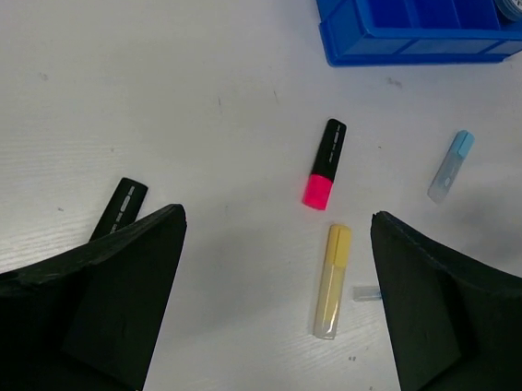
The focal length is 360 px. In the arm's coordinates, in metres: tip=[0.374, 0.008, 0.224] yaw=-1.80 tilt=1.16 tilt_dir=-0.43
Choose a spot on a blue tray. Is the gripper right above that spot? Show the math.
Blue tray: at (396, 6)
Spot straight below the gripper: (192, 240)
Gap right in the image ≈ 0.213 m
Gap up in the image ≈ 0.283 m
Image right, in the arm's axes = (cos(yaw), sin(yaw)) = (cos(-1.80), sin(-1.80)) = (-0.227, -0.974)
Image up, in the arm's axes = (-sin(yaw), cos(yaw)) = (0.974, -0.227)
Move = gap right × image right + gap up × image up = 0.213 × (-0.227, -0.974) + 0.283 × (0.974, -0.227) = (0.227, -0.272) m
Target = tip + move = (0.374, 0.008) + (0.227, -0.272) = (0.601, -0.264) m
Distance to move = √(0.227² + (-0.272)²) = 0.354 m
Lined up (within 0.02 m)? 0.354 ≥ 0.02, so no
